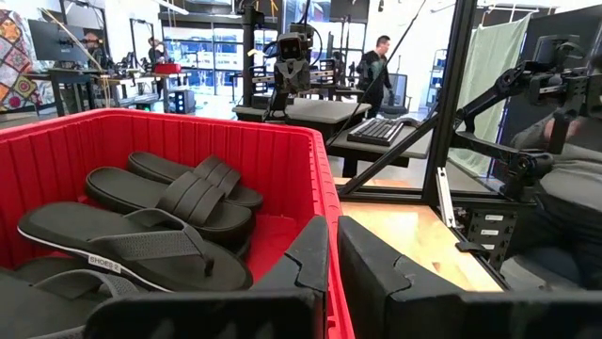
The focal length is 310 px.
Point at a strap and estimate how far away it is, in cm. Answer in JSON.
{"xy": [213, 170], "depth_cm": 55.5}
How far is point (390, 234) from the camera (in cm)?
63.5
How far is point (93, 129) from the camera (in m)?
0.56
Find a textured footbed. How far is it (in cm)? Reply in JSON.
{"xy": [63, 224], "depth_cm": 36.1}
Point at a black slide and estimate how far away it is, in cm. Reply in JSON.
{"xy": [143, 245], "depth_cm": 32.4}
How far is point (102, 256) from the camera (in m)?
0.32
